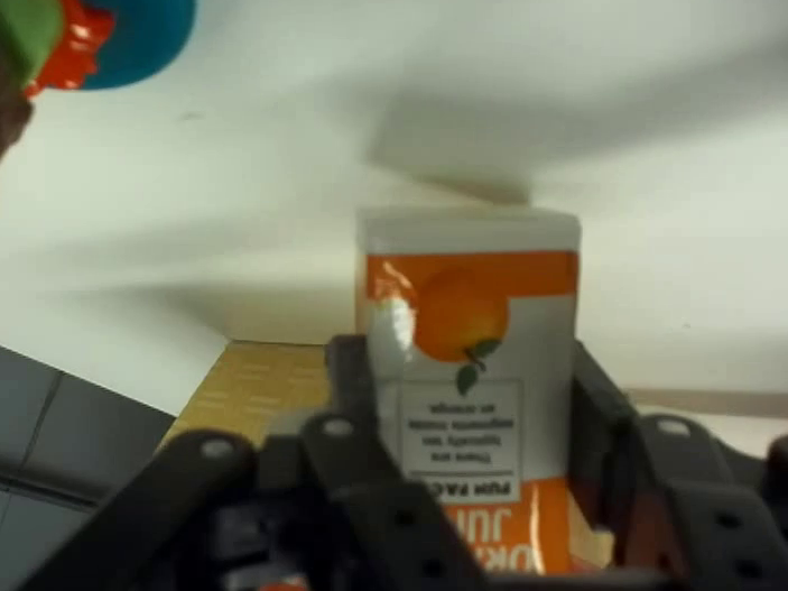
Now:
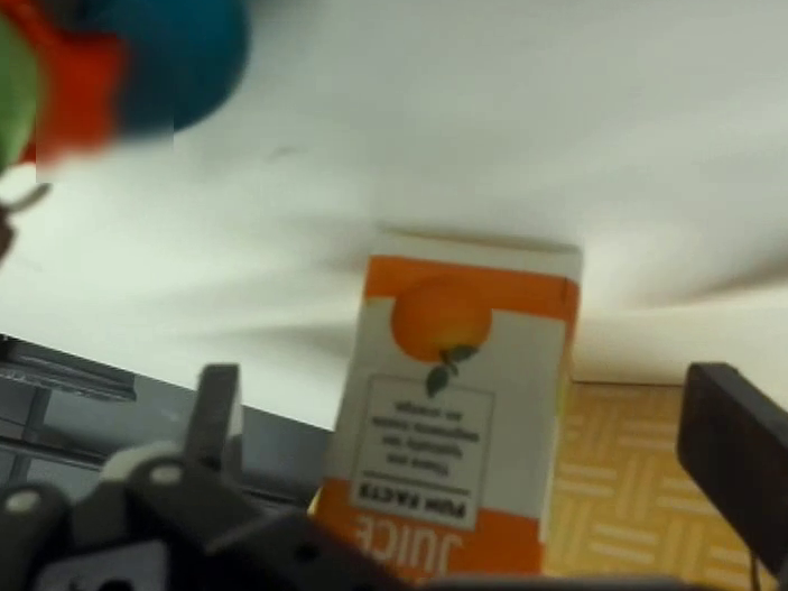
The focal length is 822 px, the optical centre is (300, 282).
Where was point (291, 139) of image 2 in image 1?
[201, 107]
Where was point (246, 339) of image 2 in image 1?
[115, 300]
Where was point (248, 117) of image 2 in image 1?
[172, 86]
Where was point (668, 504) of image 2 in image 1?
hidden
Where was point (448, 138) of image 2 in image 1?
[311, 118]
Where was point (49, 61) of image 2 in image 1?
[74, 20]
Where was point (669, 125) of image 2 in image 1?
[448, 123]
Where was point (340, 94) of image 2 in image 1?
[242, 77]
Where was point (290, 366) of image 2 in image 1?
[151, 332]
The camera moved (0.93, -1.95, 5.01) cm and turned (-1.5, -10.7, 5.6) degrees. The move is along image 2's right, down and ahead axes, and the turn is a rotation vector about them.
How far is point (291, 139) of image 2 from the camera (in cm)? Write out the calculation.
Match in image 1: (201, 107)
Lens distortion: small
Corrected for the turn = (201, 107) rotated by (1.5, 10.7, -5.6) degrees = (337, 89)
Parallax in y = 89 − 139 = -50 px
Pixels from centre = 89 − 282 = -193 px
Depth = (focal length × move down − pixels from centre × move ahead) ÷ parallax = (822 × (-1.95) − (-193) × 5.01) ÷ (-50) = (-1602.9 − (-966.93)) ÷ (-50) = -635.97 ÷ (-50) = 12.7 cm
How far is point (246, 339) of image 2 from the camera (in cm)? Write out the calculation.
Match in image 1: (115, 300)
Lens distortion: small
Corrected for the turn = (115, 300) rotated by (1.5, 10.7, -5.6) degrees = (273, 288)
Parallax in y = 288 − 339 = -51 px
Pixels from centre = 288 − 282 = 6 px
Depth = (focal length × move down − pixels from centre × move ahead) ÷ parallax = (822 × (-1.95) − 6 × 5.01) ÷ (-51) = (-1602.9 − 30.06) ÷ (-51) = -1632.96 ÷ (-51) = 32.0 cm
